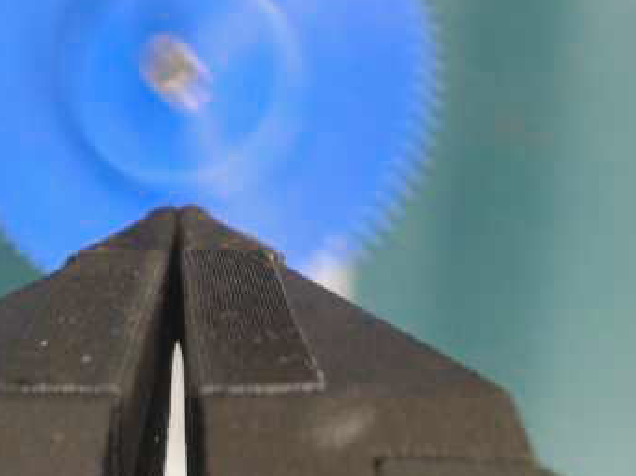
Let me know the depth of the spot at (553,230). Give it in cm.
Around 32.4 cm.

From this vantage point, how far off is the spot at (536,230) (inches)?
I'd estimate 12.7 in.

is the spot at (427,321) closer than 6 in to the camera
No.

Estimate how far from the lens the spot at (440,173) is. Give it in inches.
It's 12.6 in away.

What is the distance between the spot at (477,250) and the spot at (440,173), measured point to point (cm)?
Approximately 2.3 cm.

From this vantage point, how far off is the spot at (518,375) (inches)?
12.6 in.

